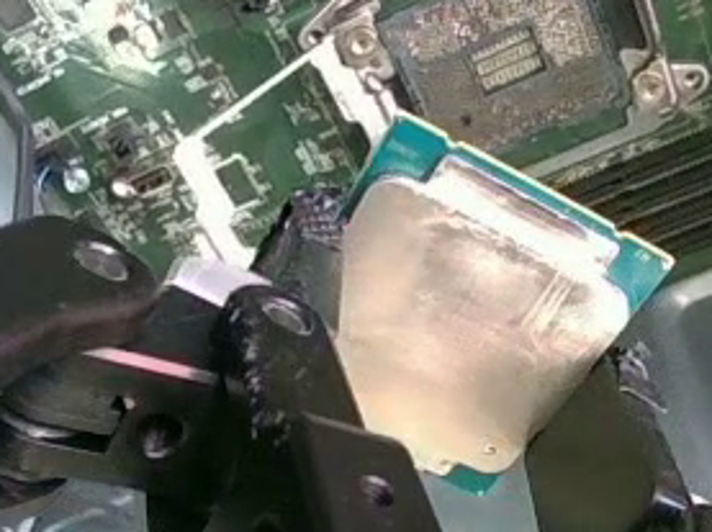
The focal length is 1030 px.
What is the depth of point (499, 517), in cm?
28.6
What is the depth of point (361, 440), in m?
0.093
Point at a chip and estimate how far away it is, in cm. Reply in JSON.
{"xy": [505, 57], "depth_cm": 28.9}
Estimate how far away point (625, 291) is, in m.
0.145
